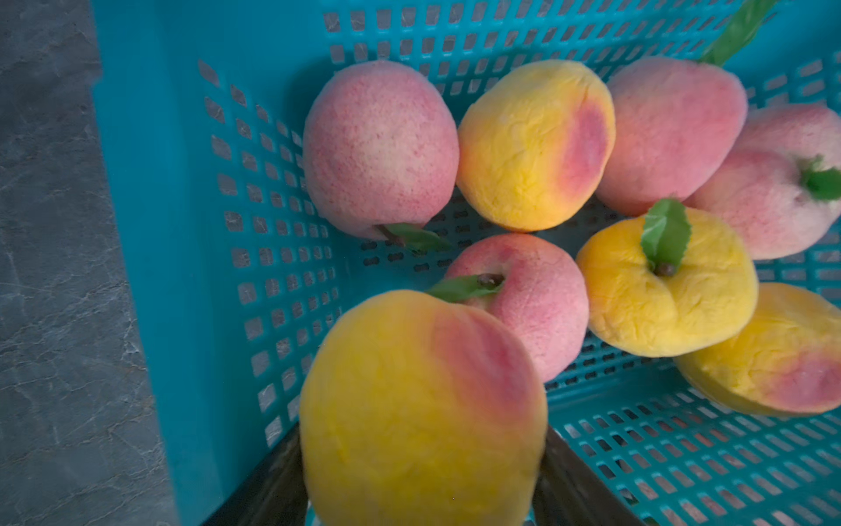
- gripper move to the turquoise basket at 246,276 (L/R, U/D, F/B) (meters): 0.053 to the left, then 0.044 up, then 0.018 forward
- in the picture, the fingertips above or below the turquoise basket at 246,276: below
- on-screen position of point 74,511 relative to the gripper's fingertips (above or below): below
